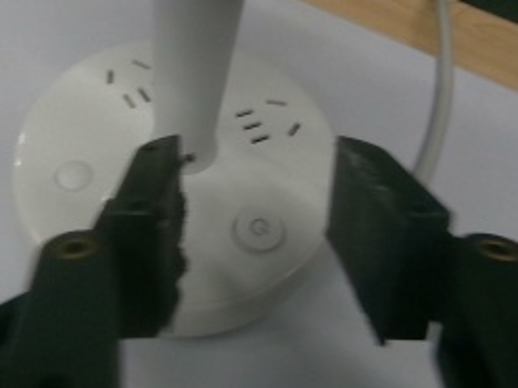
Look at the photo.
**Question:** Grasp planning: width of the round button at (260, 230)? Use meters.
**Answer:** 0.016 meters

